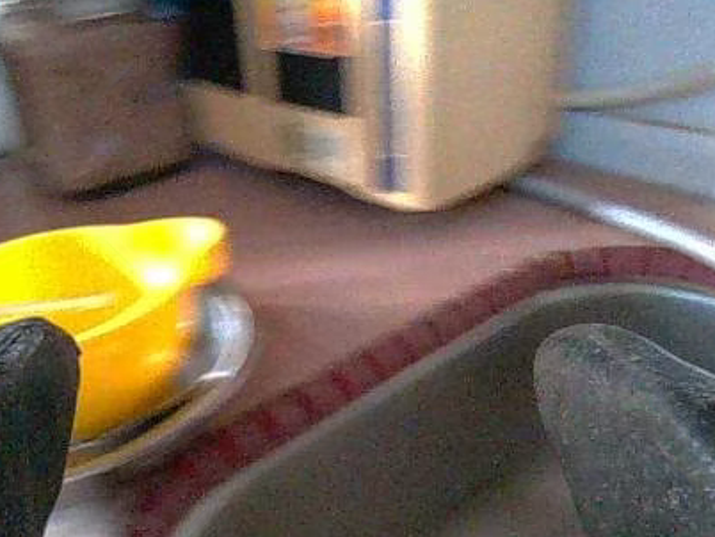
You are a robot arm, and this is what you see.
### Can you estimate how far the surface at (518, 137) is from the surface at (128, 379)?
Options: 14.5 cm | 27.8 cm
27.8 cm

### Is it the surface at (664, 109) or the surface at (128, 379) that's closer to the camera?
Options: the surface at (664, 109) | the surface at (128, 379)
the surface at (128, 379)

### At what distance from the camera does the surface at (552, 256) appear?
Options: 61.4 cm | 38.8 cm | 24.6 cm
38.8 cm

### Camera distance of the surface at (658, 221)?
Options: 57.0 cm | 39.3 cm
39.3 cm

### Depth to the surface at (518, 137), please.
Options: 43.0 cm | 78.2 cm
43.0 cm

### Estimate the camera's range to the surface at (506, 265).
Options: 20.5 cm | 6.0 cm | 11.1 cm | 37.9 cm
37.9 cm

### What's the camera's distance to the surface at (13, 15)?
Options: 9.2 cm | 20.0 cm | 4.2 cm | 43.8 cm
43.8 cm

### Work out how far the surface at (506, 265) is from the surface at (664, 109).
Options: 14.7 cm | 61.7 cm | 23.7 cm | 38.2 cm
14.7 cm

